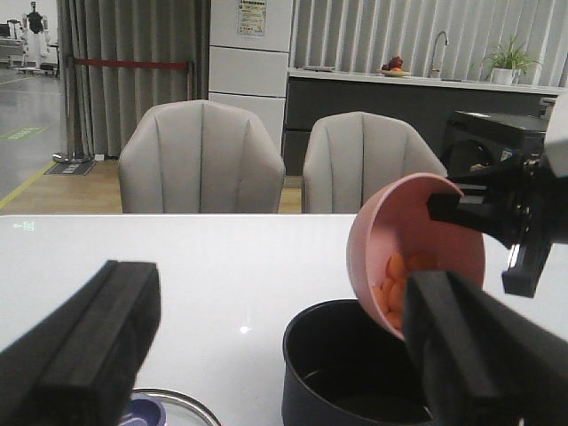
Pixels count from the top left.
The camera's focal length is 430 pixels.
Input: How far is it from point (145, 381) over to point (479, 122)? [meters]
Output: 2.073 m
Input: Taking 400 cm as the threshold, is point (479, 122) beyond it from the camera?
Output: no
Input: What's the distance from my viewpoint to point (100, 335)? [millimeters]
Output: 76 mm
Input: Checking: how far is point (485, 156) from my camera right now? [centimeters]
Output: 204.7 cm
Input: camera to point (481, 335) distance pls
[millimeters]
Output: 81 mm
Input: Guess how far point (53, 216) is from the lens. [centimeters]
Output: 83.0 cm
